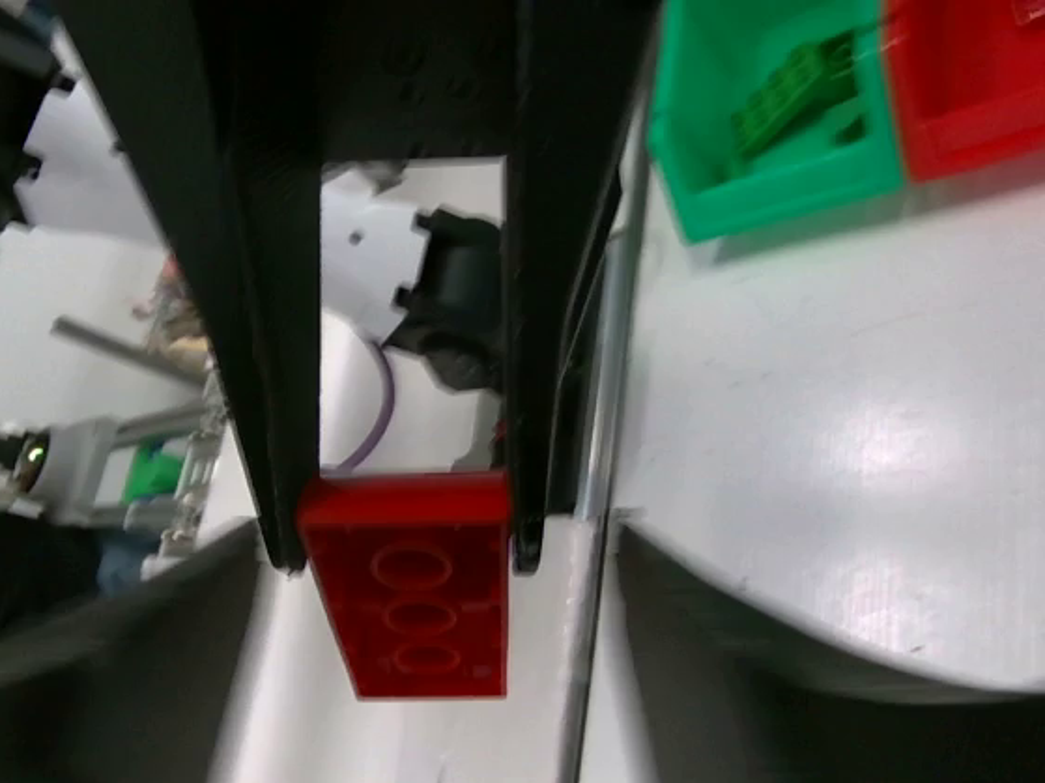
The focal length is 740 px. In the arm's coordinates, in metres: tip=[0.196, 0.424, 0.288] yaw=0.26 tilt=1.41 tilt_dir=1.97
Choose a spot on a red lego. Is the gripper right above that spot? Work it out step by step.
Red lego: pixel (406, 550)
Going straight down, the gripper lands at: (851, 694)
Error right in the image ≈ 0.023 m (measured parallel to the ground, though from here the point appears left of the landing spot)
Error up in the image ≈ -0.016 m (measured parallel to the ground, though from here the point appears above the landing spot)
Image right, in the arm's axes = (cos(yaw), sin(yaw)) = (cos(0.26), sin(0.26)) = (0.966, 0.257)
Image up, in the arm's axes = (-sin(yaw), cos(yaw)) = (-0.257, 0.966)
Move = error right * image right + error up * image up = 0.023 * (0.966, 0.257) + (-0.016) * (-0.257, 0.966) = (0.026, -0.010) m
New position = tip + move = (0.196, 0.424) + (0.026, -0.010) = (0.222, 0.414) m
Distance to move = sqrt(0.026^2 + (-0.010)^2) = 0.028 m
Lined up (within 0.02 m)? 0.028 >= 0.02, so no
